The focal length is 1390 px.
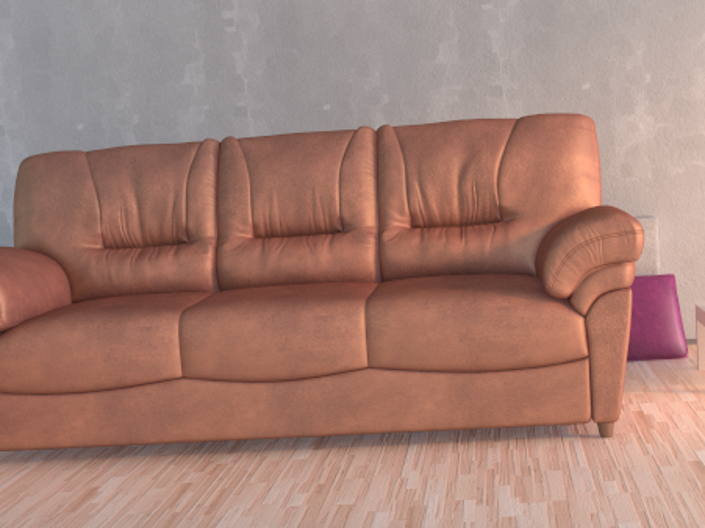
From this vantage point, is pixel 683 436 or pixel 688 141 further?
pixel 688 141

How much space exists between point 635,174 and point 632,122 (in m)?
0.21

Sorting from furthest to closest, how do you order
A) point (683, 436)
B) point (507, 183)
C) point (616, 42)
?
point (616, 42), point (507, 183), point (683, 436)

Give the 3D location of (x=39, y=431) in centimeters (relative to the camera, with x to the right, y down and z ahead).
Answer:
(-95, 51, 419)

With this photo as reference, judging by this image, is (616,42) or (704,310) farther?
(616,42)

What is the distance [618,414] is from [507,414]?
0.32 m

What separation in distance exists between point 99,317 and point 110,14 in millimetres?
2047

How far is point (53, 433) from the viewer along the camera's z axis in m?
4.18

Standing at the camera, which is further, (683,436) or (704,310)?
(704,310)

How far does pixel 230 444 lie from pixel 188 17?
2177mm

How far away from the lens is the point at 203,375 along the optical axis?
4.12 m

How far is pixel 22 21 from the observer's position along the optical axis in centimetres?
585

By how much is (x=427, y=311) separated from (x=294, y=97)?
1.98 m

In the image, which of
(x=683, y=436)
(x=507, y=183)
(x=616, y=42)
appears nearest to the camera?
(x=683, y=436)

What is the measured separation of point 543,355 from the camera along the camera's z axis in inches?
158

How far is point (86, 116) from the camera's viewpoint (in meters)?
5.87

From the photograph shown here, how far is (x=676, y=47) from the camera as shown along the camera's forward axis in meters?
5.60

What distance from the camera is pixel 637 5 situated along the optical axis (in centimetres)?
561

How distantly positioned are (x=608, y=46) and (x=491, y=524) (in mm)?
2918

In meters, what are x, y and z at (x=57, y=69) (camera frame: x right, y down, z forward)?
(-1.24, -0.82, 5.86)

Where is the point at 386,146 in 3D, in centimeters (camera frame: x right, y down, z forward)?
(12, -40, 480)

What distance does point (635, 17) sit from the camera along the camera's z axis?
5611mm

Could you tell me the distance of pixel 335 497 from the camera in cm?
356
